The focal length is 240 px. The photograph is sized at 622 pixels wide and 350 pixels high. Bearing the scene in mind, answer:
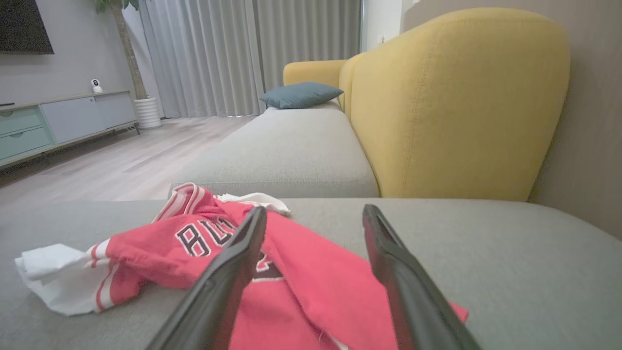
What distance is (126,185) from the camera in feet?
4.743

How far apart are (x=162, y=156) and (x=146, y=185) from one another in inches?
24.95

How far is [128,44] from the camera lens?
2695 mm

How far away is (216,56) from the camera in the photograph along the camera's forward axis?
333.6cm

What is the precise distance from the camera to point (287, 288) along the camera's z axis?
0.222 m

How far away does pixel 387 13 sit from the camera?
181.0 cm

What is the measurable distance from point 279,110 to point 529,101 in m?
1.261

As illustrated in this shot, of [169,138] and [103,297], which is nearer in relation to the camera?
[103,297]

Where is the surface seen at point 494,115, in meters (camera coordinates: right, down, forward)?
(0.335, -0.145, 0.427)

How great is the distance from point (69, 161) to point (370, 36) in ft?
10.103

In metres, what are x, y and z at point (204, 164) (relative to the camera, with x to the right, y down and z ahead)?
(-0.297, -0.085, 0.663)

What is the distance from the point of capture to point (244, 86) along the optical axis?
3487mm

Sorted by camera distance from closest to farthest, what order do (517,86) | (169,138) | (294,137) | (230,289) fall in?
(230,289)
(517,86)
(294,137)
(169,138)

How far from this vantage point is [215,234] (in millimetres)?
296

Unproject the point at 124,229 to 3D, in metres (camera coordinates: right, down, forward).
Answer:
(-0.271, 0.050, 0.341)

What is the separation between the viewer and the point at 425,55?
426 millimetres

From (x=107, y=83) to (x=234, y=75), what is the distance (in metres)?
1.521

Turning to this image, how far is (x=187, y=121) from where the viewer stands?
3444 mm

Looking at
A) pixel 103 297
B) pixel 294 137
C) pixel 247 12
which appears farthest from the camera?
pixel 247 12

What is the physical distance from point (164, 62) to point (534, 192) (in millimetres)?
4354

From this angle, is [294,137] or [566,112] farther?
[294,137]

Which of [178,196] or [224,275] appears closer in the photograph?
[224,275]

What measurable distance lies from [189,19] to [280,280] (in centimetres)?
414.4
